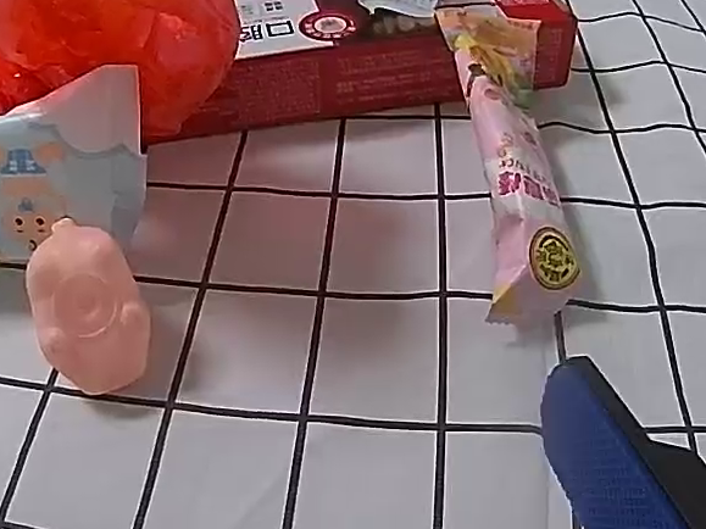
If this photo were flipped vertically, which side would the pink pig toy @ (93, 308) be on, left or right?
Left

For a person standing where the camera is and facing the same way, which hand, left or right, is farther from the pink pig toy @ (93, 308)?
Right

